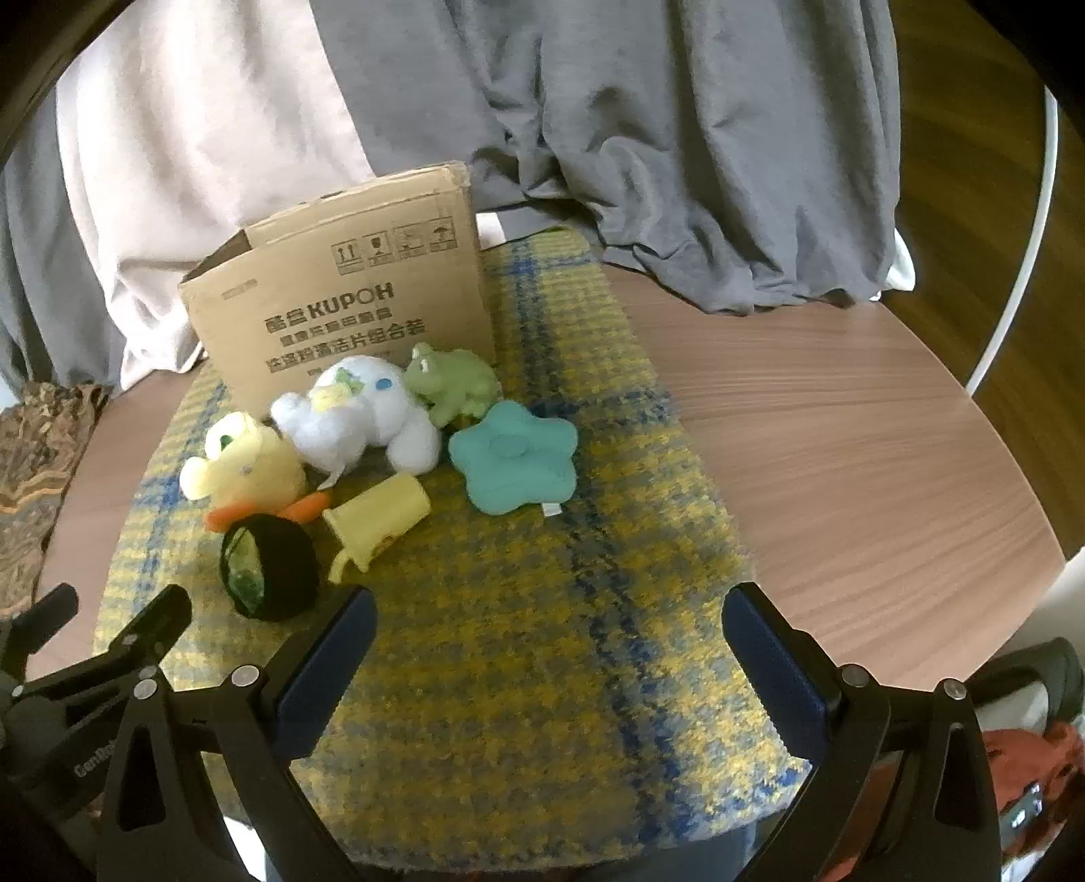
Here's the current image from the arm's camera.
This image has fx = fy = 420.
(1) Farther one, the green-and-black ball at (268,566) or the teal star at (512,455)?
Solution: the teal star
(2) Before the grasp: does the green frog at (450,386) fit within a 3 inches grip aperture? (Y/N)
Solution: Y
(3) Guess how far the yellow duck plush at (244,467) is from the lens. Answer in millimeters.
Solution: 199 millimeters
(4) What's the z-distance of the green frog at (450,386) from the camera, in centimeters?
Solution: 25.5 centimeters
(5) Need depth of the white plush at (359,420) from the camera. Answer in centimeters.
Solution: 23.7 centimeters
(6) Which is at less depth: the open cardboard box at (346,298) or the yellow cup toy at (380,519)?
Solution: the yellow cup toy
